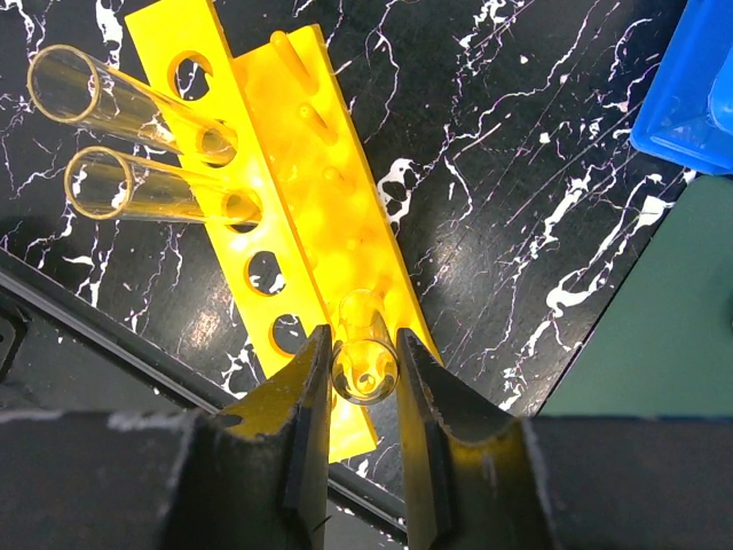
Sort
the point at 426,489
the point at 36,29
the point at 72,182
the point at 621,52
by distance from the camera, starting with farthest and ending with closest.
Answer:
the point at 36,29
the point at 621,52
the point at 72,182
the point at 426,489

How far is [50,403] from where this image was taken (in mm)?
330

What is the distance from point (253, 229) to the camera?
20.8cm

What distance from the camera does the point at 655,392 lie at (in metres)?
0.288

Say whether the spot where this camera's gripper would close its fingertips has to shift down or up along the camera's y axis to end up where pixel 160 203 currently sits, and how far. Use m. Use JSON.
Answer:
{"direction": "up", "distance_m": 0.041}

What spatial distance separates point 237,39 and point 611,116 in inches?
9.39

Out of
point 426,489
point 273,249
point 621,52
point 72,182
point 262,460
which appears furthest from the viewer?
point 621,52

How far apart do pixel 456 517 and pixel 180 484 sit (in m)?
0.040

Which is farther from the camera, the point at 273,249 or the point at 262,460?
the point at 273,249

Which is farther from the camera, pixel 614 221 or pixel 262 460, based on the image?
pixel 614 221

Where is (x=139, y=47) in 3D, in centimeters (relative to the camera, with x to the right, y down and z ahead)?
(-10.5, -10.5, 20.1)

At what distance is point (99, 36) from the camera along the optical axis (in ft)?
0.961

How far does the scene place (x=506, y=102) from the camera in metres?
0.275

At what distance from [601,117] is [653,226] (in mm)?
75

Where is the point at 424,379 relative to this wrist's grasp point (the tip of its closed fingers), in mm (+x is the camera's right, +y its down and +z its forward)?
(14, 3, -50)

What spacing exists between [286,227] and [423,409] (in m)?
0.139

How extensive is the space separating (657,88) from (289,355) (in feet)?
0.833

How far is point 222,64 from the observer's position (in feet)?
0.650

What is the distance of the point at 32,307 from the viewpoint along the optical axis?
0.324 metres

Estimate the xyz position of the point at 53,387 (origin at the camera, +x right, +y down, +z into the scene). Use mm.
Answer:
(-235, 80, 328)

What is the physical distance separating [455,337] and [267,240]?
14.9 cm

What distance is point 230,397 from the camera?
321 mm

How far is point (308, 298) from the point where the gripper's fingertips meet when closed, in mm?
66

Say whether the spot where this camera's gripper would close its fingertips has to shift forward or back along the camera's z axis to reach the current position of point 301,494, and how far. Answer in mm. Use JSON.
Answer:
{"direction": "back", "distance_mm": 75}

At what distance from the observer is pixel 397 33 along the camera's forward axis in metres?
0.276

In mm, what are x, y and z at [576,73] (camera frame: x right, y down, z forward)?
(125, -125, 269)

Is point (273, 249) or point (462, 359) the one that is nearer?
point (273, 249)
